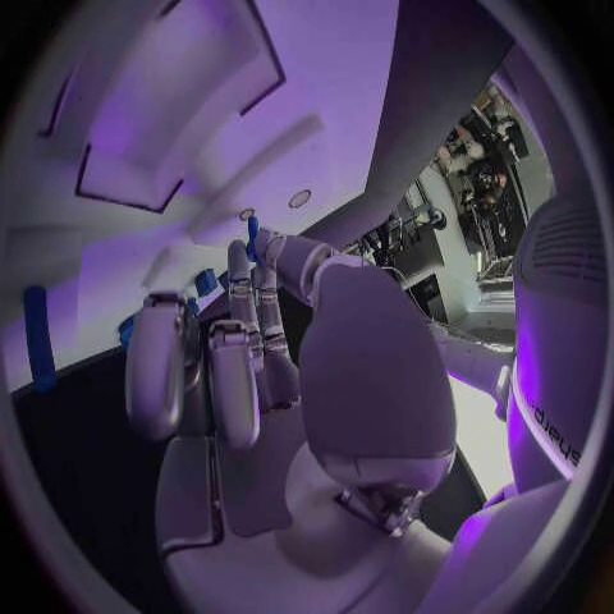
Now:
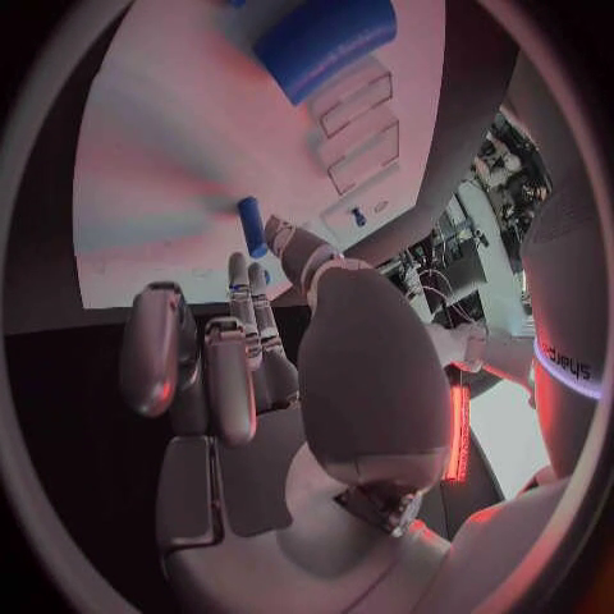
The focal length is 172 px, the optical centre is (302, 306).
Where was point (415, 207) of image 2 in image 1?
[363, 194]
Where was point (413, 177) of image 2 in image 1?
[359, 149]
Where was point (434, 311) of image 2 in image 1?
hidden
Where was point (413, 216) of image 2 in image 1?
[367, 204]
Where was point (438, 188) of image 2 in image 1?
[398, 169]
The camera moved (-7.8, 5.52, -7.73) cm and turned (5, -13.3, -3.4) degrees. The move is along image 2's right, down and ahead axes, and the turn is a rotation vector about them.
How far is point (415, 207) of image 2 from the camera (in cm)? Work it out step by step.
Same point in image 1: (363, 194)
Lens distortion: too large to triangulate
Depth by eye ~ 29.4 cm
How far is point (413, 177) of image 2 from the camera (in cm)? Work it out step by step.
Same point in image 1: (359, 149)
Lens distortion: too large to triangulate
Depth by eye ~ 19.3 cm
